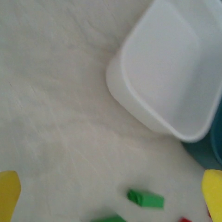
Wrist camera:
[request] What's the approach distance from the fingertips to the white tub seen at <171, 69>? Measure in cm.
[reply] 25.4cm
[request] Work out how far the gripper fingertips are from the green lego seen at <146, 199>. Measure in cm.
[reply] 16.6cm
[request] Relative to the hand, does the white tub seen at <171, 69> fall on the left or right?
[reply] right
